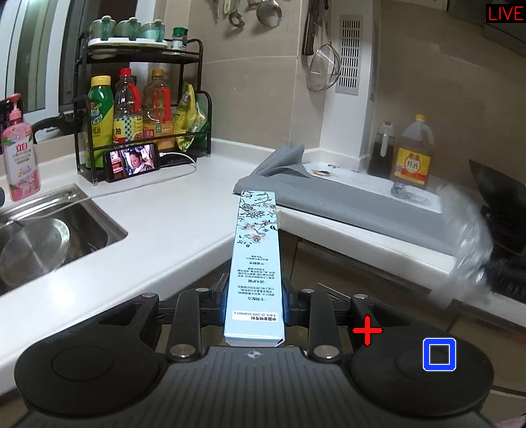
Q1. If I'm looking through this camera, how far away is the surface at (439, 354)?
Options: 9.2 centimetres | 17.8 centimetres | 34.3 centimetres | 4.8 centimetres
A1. 4.8 centimetres

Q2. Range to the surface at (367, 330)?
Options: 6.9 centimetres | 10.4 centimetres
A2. 6.9 centimetres

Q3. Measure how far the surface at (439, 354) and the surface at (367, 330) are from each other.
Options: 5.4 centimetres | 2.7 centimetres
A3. 2.7 centimetres

